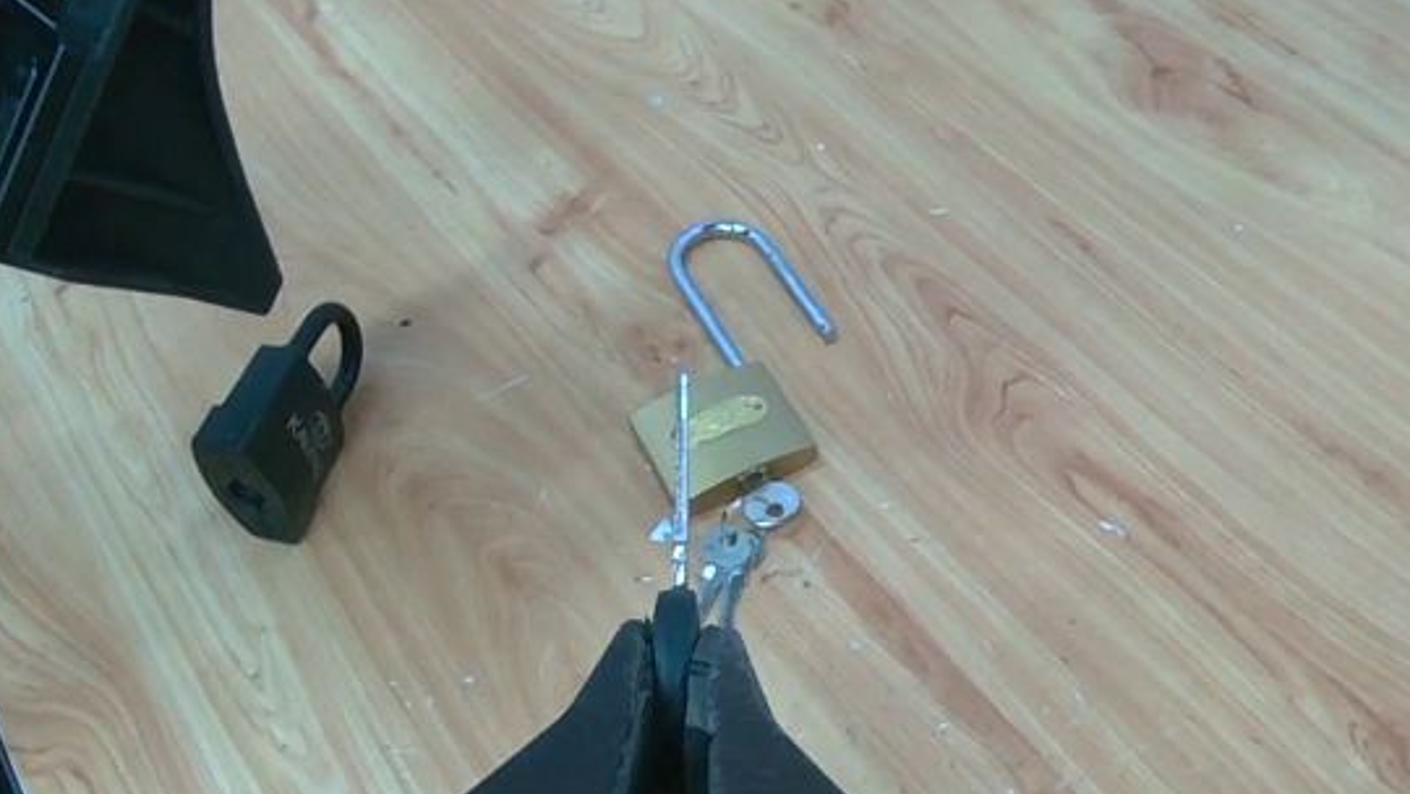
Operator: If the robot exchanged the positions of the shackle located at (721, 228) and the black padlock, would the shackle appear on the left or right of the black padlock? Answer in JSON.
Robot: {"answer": "left"}
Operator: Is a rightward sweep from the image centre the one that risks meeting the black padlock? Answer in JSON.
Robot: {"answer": "no"}
